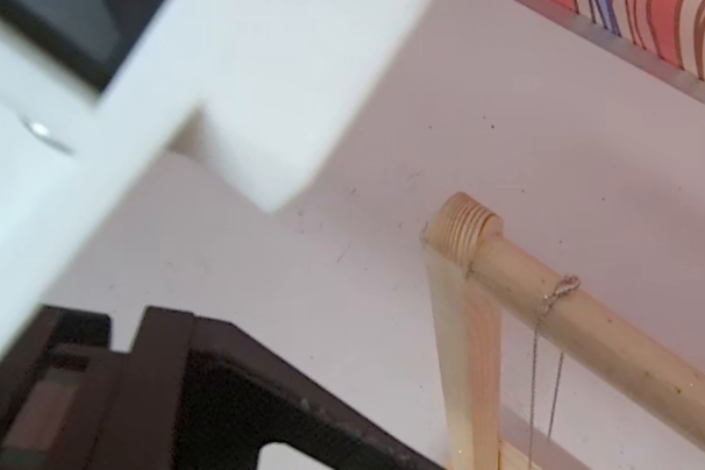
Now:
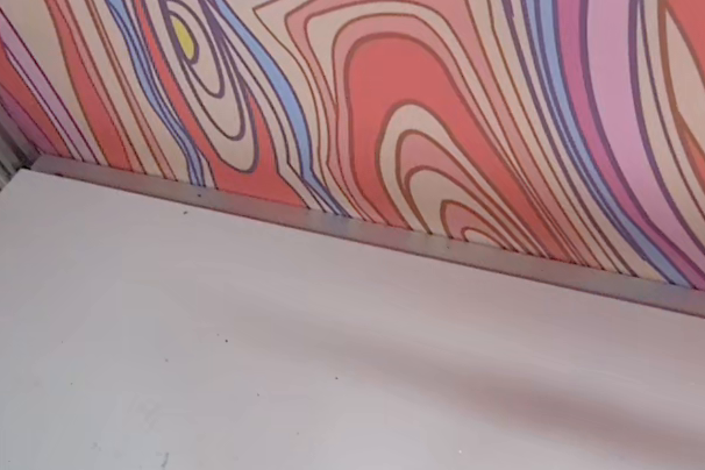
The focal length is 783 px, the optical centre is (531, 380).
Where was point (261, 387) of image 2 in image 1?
[527, 183]
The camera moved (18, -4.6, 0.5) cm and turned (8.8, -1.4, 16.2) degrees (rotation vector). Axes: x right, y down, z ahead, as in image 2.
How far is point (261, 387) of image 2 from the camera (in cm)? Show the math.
Match in image 1: (527, 183)
Lens distortion: small, but non-square pixels can throw off triangulation
Depth by eye ≈ 56.2 cm
